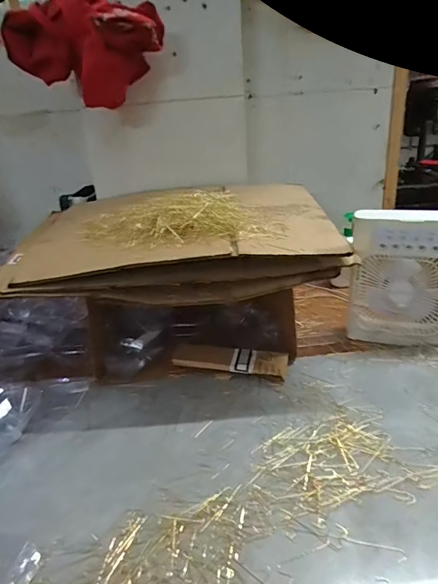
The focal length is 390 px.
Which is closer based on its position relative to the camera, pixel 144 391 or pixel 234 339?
pixel 144 391

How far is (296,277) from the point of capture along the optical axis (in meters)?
0.592

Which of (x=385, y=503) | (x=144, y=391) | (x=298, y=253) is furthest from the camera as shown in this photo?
(x=144, y=391)

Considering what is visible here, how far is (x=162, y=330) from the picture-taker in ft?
2.377

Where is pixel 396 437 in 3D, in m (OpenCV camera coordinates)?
(0.242, 0.199, 0.544)

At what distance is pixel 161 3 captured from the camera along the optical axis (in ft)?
2.395

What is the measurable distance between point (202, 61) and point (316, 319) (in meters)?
0.606

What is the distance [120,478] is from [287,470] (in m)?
0.216

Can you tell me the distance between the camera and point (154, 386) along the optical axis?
0.666 metres

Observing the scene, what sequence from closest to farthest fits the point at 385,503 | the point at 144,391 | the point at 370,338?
the point at 385,503 → the point at 144,391 → the point at 370,338

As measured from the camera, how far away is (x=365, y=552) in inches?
16.37

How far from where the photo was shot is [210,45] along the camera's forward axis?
0.796 meters

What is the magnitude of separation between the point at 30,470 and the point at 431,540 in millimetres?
492

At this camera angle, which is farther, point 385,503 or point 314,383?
point 314,383

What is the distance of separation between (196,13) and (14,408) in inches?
30.91

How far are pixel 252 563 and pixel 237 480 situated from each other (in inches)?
3.99

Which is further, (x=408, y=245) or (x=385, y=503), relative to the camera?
(x=408, y=245)

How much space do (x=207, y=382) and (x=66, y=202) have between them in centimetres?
54.4

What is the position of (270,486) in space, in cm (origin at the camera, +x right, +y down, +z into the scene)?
(6.3, 23.8, 49.0)

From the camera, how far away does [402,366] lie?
0.698 m

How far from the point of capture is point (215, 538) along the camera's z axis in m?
0.433

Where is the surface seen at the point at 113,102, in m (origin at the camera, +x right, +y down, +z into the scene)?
(-0.205, -0.369, 0.756)

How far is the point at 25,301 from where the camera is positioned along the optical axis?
73.1 centimetres
